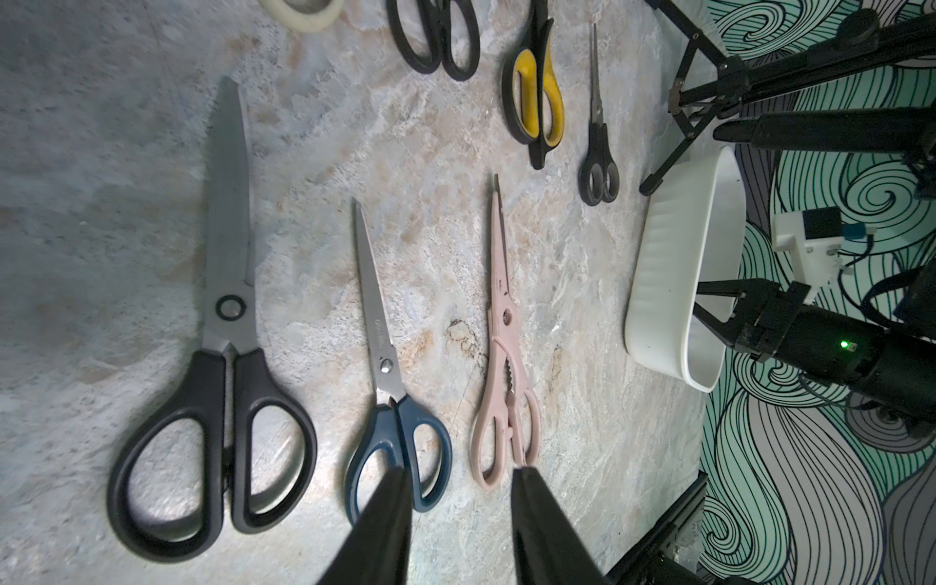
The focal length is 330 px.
(1) Which way, right or left, should you tell someone standing behind the camera and facing the same way to turn so the white rounded plastic storage box seen at column 693, row 228 is straight ahead? Answer in JSON.
Solution: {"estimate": "right"}
(2) If the image is revealed gradually from the bottom up, which of the large black scissors seen at column 456, row 71 or the navy-handled scissors seen at column 395, row 419 appears first? Answer in JSON.
Solution: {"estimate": "the navy-handled scissors"}
